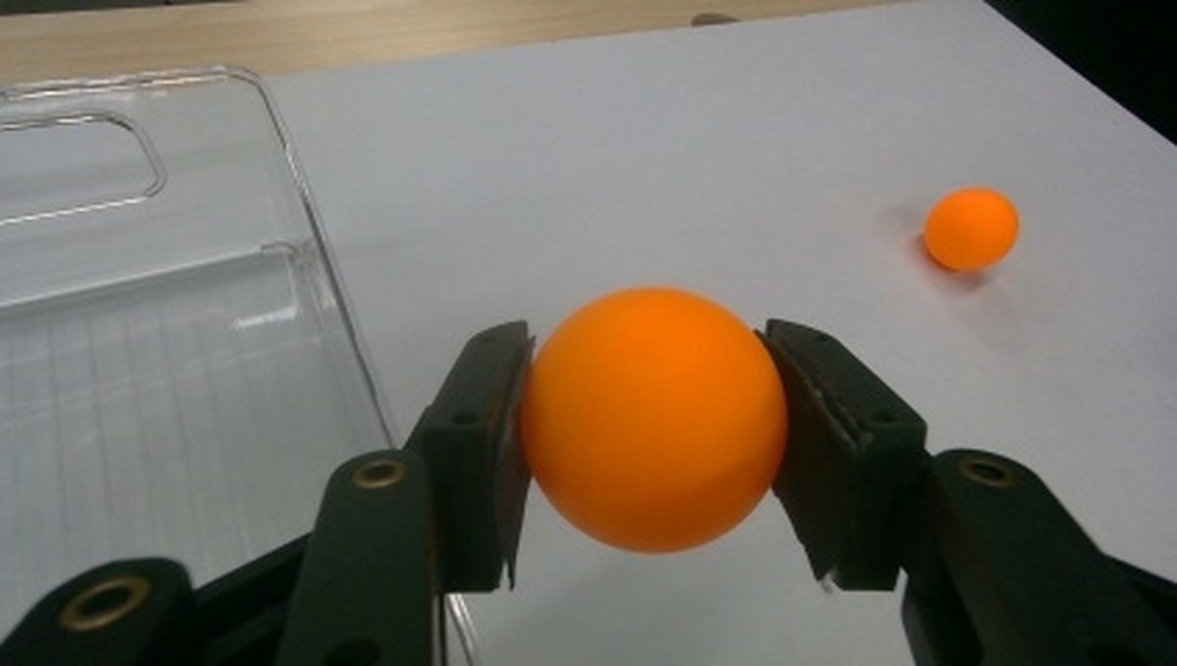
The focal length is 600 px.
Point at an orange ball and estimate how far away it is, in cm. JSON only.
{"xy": [656, 417], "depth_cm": 7.1}
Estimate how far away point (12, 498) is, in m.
0.174
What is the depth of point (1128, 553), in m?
0.235
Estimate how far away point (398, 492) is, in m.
0.065
